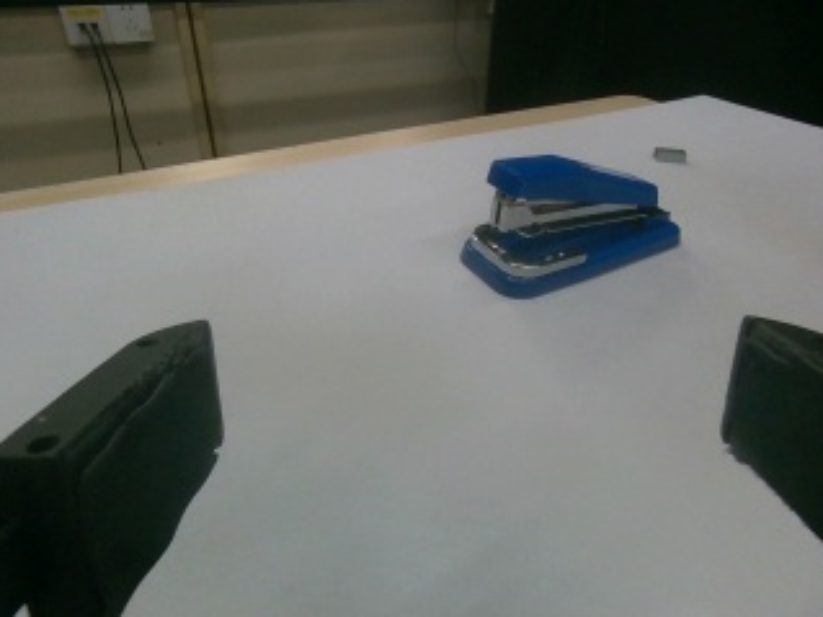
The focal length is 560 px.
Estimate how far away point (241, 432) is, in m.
0.212
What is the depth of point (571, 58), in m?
1.388
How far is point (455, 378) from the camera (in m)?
0.241
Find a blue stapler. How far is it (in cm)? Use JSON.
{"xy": [581, 223], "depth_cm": 30.9}
